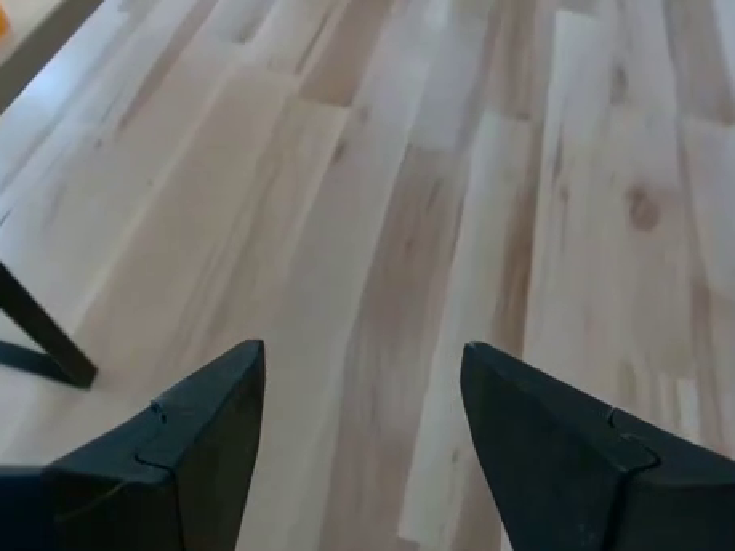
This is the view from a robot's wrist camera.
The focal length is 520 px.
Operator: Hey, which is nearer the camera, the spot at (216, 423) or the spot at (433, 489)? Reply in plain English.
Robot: The spot at (216, 423), I think.
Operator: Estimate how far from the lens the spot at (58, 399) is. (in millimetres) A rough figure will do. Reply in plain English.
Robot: It's 237 mm away.
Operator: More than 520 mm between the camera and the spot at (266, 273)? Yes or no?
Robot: no
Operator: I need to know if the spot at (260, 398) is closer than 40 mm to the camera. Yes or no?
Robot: no
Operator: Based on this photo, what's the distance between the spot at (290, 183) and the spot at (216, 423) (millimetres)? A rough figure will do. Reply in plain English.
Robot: 267 mm or so.
